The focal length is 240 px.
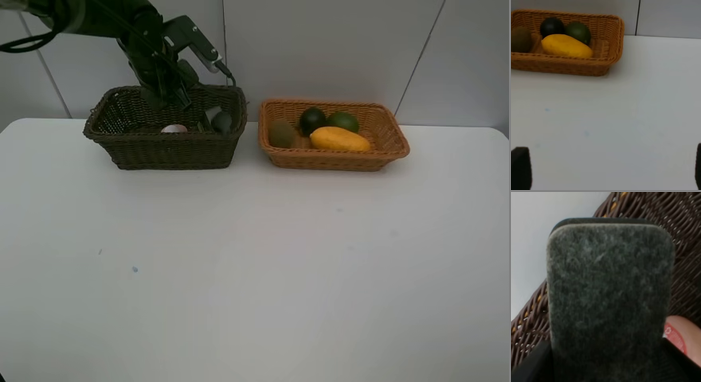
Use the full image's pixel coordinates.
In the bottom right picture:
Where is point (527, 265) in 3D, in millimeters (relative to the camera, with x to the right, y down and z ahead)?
(-76, -21, 232)

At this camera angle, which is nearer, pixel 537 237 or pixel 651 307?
pixel 651 307

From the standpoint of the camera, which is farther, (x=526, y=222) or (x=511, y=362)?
(x=511, y=362)

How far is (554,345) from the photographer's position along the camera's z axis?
0.11 m

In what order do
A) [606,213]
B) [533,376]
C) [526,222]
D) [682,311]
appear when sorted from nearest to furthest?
[533,376] < [606,213] < [526,222] < [682,311]

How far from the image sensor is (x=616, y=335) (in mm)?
109

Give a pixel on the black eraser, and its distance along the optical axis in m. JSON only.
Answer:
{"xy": [609, 299], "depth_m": 0.102}

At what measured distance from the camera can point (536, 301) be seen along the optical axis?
8.09 inches

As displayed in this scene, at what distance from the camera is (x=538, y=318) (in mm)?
215

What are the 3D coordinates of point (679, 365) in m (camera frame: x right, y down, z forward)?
(0.028, 0.029, 0.091)

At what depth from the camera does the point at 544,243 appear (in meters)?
0.22

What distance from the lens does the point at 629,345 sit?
112 mm

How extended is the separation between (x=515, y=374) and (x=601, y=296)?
0.145ft

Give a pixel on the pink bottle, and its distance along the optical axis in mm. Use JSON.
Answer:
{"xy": [690, 340], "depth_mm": 180}

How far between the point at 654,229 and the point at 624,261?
1.7cm

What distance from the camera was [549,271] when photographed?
9.6 cm

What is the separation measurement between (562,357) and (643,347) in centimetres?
3.8

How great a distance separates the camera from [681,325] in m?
0.19

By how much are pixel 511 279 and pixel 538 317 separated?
5.4 cm
